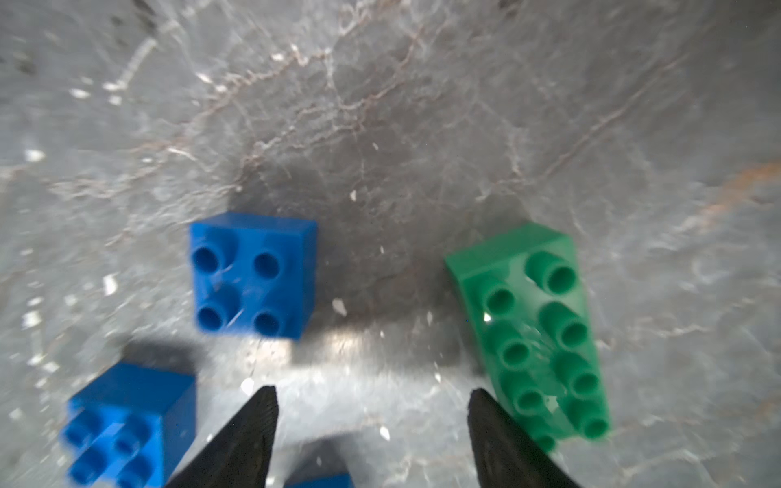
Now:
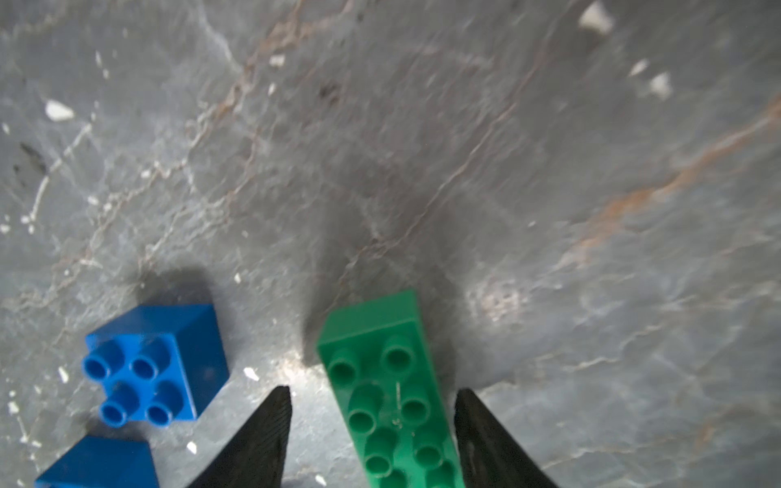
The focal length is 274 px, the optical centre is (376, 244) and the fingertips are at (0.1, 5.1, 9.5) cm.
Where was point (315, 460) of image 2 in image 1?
[384, 410]
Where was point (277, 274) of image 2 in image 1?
[399, 197]
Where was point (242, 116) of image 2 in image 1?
[408, 11]
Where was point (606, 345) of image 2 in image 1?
[703, 314]
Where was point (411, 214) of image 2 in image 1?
[556, 152]
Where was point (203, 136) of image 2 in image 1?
[359, 25]
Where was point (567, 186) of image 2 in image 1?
[711, 147]
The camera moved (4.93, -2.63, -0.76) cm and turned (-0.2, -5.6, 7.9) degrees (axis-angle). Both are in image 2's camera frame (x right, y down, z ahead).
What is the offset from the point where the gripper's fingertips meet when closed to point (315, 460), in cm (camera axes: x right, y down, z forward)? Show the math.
In image 1: (384, 410)
Lens distortion: small
Corrected for the turn = (384, 410) rotated by (0.2, 5.6, -7.9) degrees = (434, 406)
Disparity in x = 434 - 315 = 119 px
Pixels from centre = 434 - 376 = 58 px
Depth = (focal length · move right - pixels from centre · move ahead) / disparity = (274 · 4.93 - 58 · (-0.76)) / 119 = (1350.82 - (-44.08)) / 119 = 1394.9 / 119 = 11.7 cm
Right of the camera ≈ -2.6 cm
Down from the camera ≈ 8.6 cm
Offset = (right, down, depth) - fingertips = (-2.6, 8.6, 11.7) - (0.1, 5.1, 9.5) = (-2.7, 3.5, 2.2) cm
Between the fingers? no
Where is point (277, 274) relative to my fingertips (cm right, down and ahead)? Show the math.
In image 1: (399, 197)
Lens distortion: small
Corrected for the turn = (399, 197) rotated by (0.2, 5.6, -7.9) degrees = (419, 191)
Disparity in x = 419 - 277 = 142 px
Pixels from centre = 419 - 376 = 43 px
Depth = (focal length · move right - pixels from centre · move ahead) / disparity = (274 · 4.93 - 43 · (-0.76)) / 142 = (1350.82 - (-32.68)) / 142 = 1383.5 / 142 = 9.7 cm
Right of the camera = (x - centre x) · depth / focal length = (277 - 376) · 9.7 / 274 = -3.5 cm
Down from the camera = (y - centre y) · depth / focal length = (274 - 244) · 9.7 / 274 = 1.1 cm
Offset = (right, down, depth) - fingertips = (-3.5, 1.1, 9.7) - (0.1, 5.1, 9.5) = (-3.6, -4.0, 0.2) cm
Between the fingers? no
